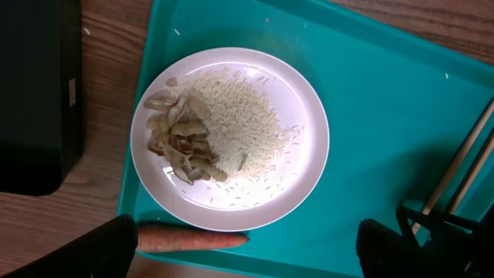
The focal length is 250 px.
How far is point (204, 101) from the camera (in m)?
0.227
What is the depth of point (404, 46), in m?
0.228
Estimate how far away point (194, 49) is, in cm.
22.3
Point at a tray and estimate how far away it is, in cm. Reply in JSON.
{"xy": [405, 93], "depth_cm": 25.1}
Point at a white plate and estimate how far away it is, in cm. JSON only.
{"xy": [244, 208], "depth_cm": 27.8}
